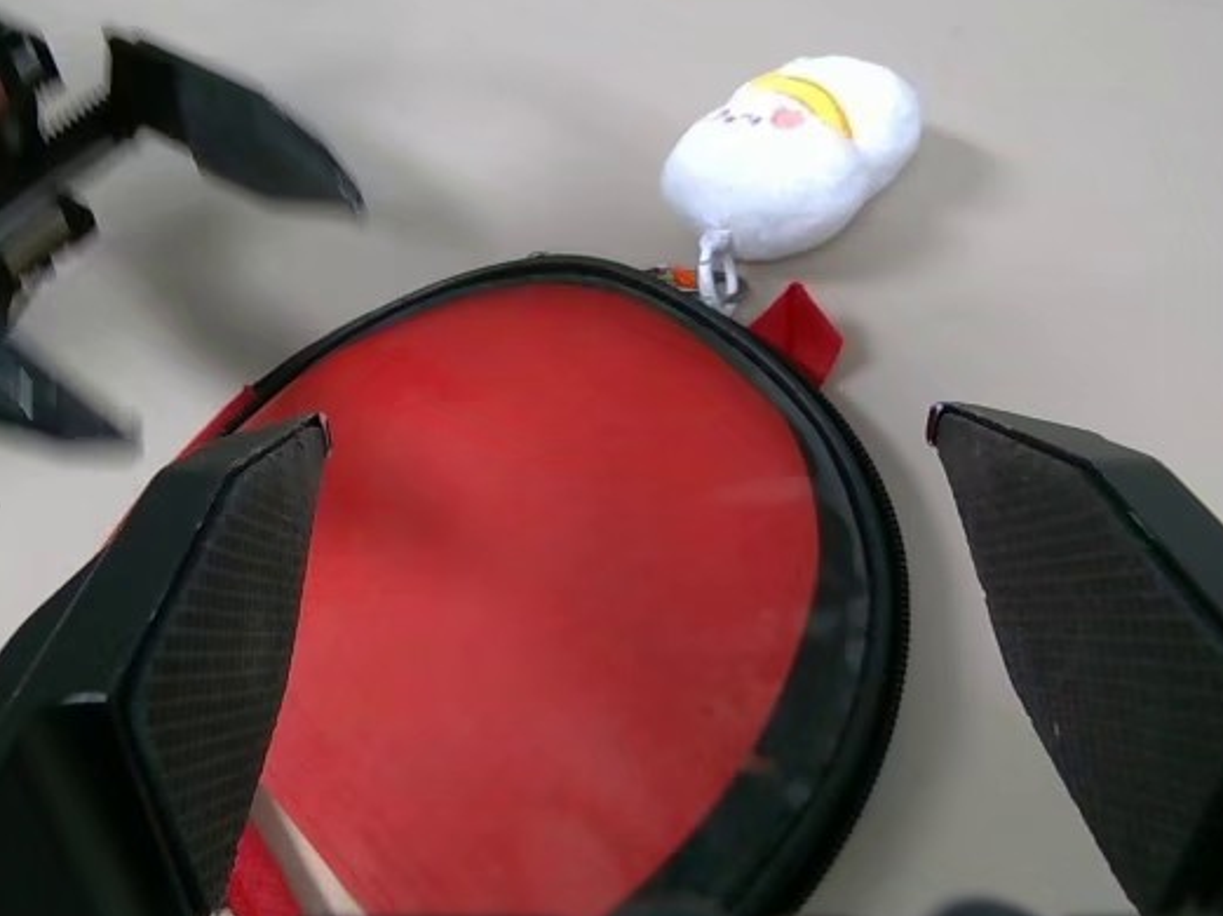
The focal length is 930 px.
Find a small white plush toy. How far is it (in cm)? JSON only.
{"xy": [775, 170], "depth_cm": 23.8}
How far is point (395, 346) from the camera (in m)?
0.25
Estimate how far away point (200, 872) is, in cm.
6.8
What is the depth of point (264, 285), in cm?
30.0
